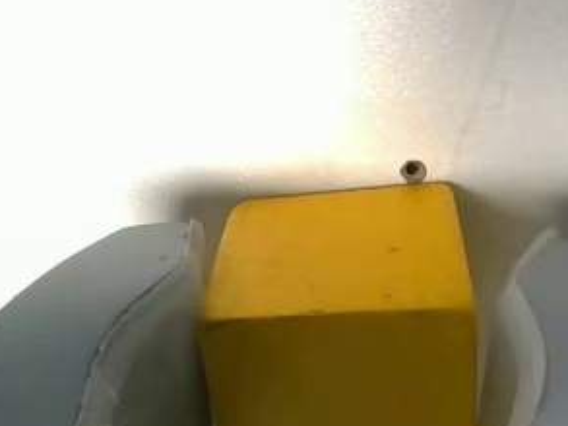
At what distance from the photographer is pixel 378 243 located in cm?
12.4

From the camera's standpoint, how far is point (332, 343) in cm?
11.0

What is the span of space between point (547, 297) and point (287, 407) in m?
0.043

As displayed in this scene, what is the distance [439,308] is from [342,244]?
0.075 feet

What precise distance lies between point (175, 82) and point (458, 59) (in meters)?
0.049

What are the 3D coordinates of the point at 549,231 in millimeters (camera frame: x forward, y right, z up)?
(143, 48, -4)

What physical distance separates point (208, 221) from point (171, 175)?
12 millimetres

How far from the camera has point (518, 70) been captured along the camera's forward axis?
0.132 metres

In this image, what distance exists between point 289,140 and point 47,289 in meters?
0.058

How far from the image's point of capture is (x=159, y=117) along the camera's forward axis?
142 mm

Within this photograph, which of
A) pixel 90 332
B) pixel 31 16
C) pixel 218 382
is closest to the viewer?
pixel 90 332

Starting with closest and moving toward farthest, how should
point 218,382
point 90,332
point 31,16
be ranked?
point 90,332 < point 218,382 < point 31,16

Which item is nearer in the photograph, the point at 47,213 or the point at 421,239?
the point at 421,239

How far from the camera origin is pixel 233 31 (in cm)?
13.4

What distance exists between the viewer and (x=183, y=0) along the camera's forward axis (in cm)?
13.3

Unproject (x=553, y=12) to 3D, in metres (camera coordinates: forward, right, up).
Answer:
(0.128, 0.042, 0.031)

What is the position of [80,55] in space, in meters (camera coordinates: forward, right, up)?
(0.139, -0.037, 0.029)

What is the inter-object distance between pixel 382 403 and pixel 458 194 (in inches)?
1.81

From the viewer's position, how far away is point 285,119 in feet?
0.459

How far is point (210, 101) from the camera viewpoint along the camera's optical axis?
0.140 m

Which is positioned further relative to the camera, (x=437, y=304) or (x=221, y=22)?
(x=221, y=22)

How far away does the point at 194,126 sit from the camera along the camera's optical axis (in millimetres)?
142

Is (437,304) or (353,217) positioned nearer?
(437,304)
